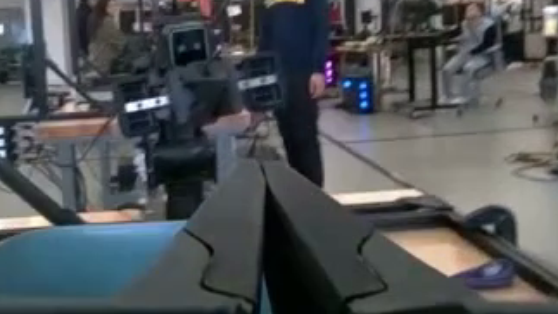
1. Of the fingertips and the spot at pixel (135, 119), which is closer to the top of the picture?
the spot at pixel (135, 119)
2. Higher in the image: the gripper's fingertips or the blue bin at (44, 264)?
the gripper's fingertips
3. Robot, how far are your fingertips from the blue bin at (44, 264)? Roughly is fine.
around 448 millimeters
